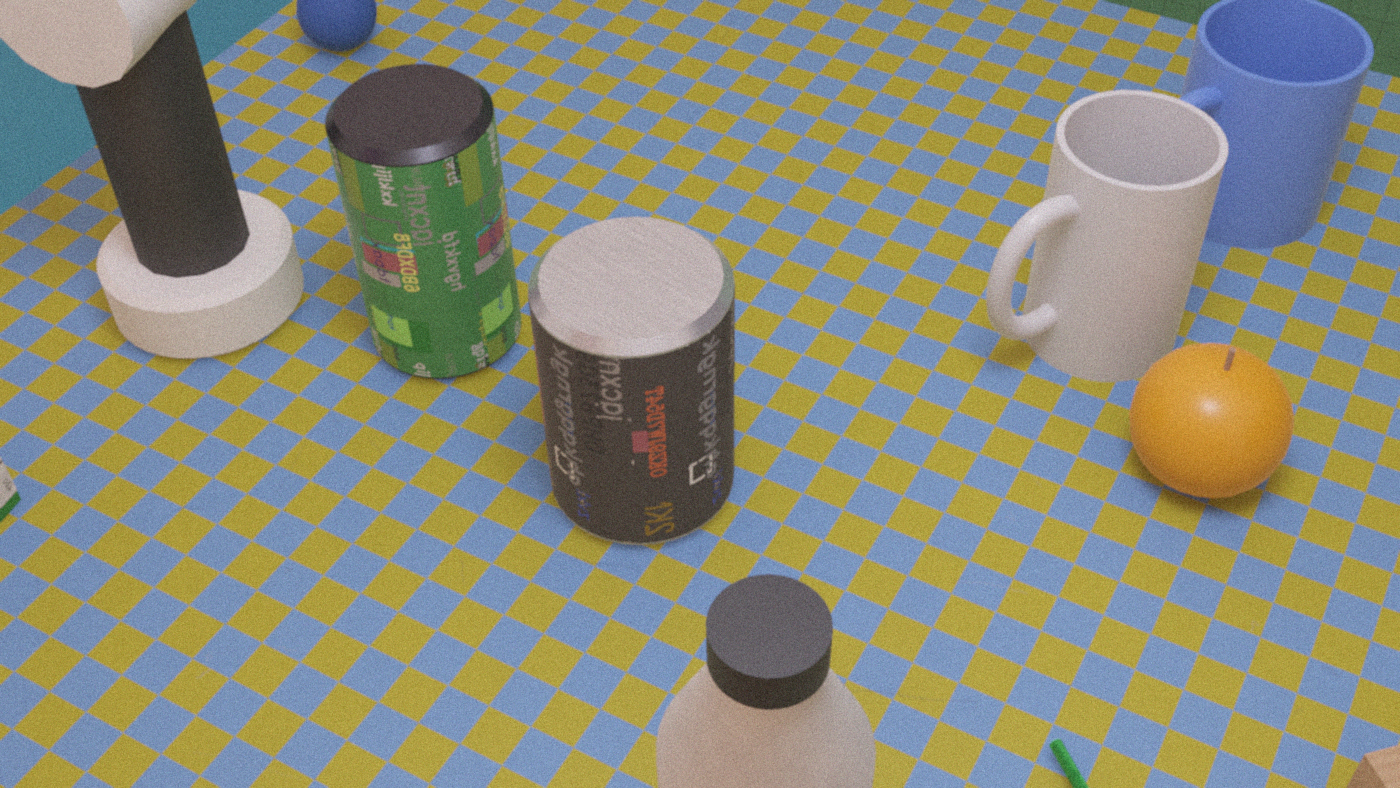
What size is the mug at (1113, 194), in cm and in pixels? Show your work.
Real span ≈ 12.1 cm
Opposite edges: (1064, 372), (1143, 91)
Span in the image = √((1143 - 1064)² + (372 - 91)²) = 292 px
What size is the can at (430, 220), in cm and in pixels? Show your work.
Real span ≈ 13.2 cm
Opposite edges: (399, 65), (461, 375)
Span in the image = √((461 - 399)² + (375 - 65)²) = 316 px
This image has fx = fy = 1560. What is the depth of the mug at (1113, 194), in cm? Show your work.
Distance = focal length · real span / span in the image = 1560 · 12.1 / 292 = 64.6 cm
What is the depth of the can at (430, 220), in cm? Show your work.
Distance = focal length · real span / span in the image = 1560 · 13.2 / 316 = 65.2 cm
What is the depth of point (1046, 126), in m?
0.797
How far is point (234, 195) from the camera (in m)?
0.669
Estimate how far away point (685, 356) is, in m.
0.538
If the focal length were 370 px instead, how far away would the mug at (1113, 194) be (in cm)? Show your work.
Distance = focal length · real span / span in the image = 370 · 12.1 / 292 = 15.3 cm
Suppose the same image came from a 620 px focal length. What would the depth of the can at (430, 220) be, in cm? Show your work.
Distance = focal length · real span / span in the image = 620 · 13.2 / 316 = 25.9 cm
